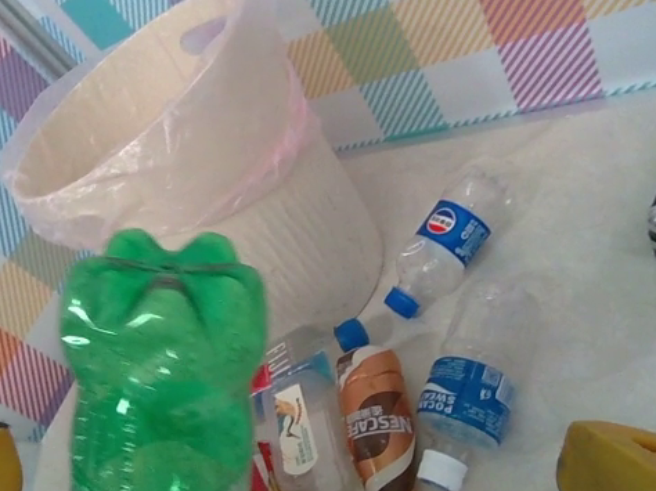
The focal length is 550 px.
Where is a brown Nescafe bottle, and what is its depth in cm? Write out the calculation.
Location: (375, 404)
Edge pixels: (355, 463), (414, 452)
Apparent size = sqrt((414 - 355)^2 + (463 - 452)^2) = 60 px
Actual size: about 4.6 cm
Distance from the camera = focal length * actual size / apparent size = 550 * 4.6 / 60 = 42.2 cm
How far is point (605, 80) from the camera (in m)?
0.57
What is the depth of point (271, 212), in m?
0.45
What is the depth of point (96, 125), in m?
0.58
